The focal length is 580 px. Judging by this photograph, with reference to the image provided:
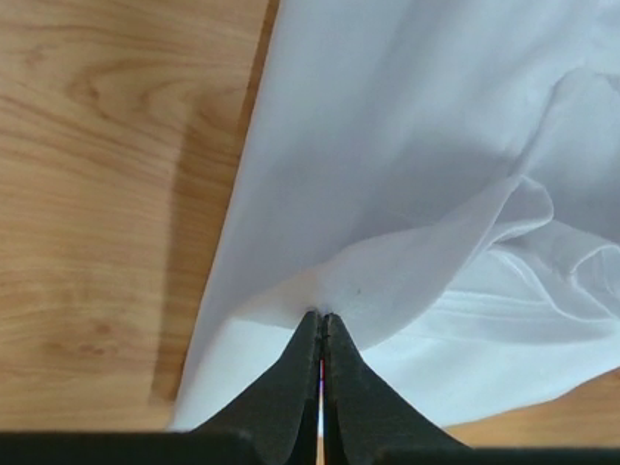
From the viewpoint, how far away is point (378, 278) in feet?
0.61

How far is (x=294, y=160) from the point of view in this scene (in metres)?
0.21

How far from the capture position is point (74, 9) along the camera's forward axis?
0.16m

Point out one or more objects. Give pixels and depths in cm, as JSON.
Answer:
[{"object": "cloth", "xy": [464, 157], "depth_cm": 22.5}]

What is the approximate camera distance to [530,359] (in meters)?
0.25

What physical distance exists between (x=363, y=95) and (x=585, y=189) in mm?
122

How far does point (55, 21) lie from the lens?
16.1 cm

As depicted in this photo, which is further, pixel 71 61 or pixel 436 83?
pixel 436 83

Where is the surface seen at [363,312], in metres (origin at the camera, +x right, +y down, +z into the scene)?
(0.017, 0.026, 0.184)

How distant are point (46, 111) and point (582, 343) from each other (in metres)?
0.22

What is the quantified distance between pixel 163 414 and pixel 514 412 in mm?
219

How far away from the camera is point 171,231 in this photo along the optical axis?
208 mm

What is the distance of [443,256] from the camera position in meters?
0.19

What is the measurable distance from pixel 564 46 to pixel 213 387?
7.37 inches

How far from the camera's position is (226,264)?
0.22 m

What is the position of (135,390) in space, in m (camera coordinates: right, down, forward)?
(-0.074, 0.067, 0.242)

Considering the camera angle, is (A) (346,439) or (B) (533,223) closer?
(A) (346,439)

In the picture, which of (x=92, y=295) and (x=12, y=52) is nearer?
(x=12, y=52)
